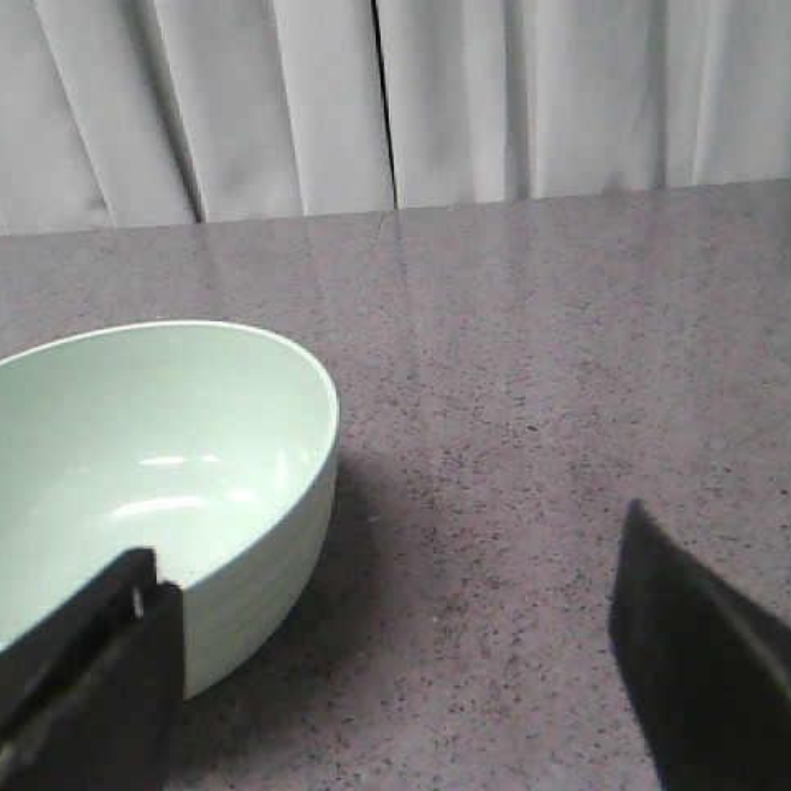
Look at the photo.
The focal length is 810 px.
Tell me which way, left or right, the TCP should go for the bowl seen at (177, 437). Left, that's it.
remaining end effector advance to the bowl seen at (177, 437)? Roughly 27.4 cm.
